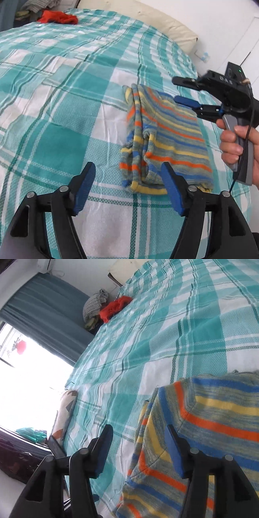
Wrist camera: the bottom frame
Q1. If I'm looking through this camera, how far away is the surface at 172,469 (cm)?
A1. About 11.7cm from the camera.

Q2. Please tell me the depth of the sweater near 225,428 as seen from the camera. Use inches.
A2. I'd say 3.8in.

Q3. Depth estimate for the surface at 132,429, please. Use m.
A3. 0.205m from the camera.

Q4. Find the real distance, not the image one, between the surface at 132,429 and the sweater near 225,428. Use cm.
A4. Just about 14.9cm.

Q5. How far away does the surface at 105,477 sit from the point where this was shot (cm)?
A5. Close to 19.8cm.

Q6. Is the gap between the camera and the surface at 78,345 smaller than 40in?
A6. Nope

